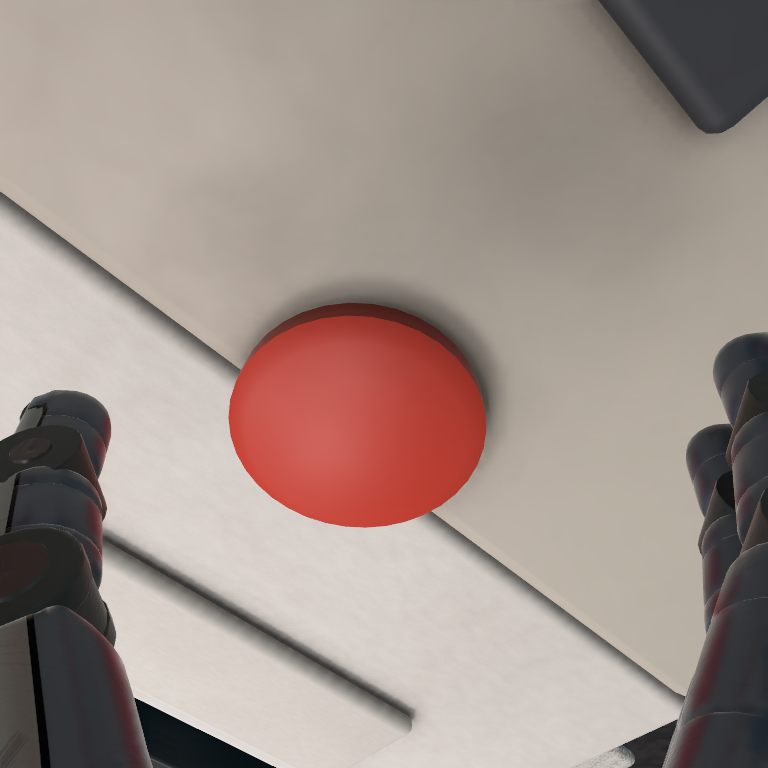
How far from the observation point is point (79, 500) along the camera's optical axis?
0.093m

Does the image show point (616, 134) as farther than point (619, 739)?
No

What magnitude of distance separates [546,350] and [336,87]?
0.105 metres

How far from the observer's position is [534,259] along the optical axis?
0.627 ft

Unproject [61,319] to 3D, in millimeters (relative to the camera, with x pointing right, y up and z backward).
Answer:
(-294, 59, -562)

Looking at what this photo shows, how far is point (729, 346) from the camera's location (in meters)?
0.107

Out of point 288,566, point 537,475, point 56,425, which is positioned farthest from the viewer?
point 288,566

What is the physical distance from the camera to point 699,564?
0.256 metres

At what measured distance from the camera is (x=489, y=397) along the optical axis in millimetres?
218

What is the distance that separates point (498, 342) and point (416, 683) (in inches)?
29.29

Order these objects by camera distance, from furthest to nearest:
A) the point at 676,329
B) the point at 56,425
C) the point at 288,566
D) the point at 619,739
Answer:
the point at 619,739 > the point at 288,566 > the point at 676,329 > the point at 56,425

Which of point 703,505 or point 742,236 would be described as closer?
point 703,505

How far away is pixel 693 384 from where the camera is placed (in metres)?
0.212

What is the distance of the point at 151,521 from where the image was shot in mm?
688

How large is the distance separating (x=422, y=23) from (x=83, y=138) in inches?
3.97

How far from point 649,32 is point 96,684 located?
173mm

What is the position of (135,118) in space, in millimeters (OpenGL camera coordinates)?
(-70, 75, -174)

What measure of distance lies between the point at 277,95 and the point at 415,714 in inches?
34.70

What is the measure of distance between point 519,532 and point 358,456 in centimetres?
8.1

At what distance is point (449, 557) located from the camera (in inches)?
27.56

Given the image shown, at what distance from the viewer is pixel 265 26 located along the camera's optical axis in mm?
161

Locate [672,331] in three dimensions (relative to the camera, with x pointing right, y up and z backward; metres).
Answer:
(0.095, 0.017, -0.202)

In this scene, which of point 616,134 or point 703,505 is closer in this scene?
point 703,505
